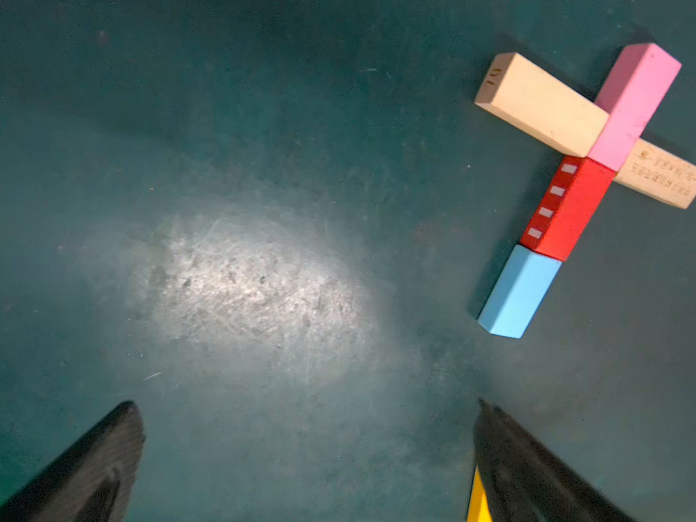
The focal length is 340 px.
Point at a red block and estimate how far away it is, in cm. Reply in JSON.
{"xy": [581, 182], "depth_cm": 19.6}
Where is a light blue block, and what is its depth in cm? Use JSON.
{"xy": [530, 271], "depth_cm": 21.1}
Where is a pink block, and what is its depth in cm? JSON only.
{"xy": [645, 69], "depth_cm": 18.0}
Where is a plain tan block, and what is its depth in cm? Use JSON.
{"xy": [656, 173], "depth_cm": 20.6}
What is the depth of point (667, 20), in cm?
18.8
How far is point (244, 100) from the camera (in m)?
0.16
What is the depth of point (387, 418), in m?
0.25
